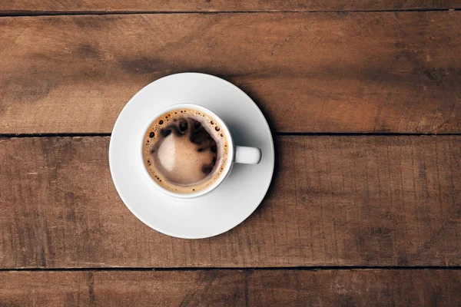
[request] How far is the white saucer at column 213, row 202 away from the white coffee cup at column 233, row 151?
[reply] Best guess: 65 mm.
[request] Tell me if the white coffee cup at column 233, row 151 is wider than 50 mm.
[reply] yes
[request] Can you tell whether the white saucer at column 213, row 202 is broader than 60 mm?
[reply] yes
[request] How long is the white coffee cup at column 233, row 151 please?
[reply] Around 100 mm long.
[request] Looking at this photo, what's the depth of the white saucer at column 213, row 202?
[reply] The white saucer at column 213, row 202 sits about 609 mm away.
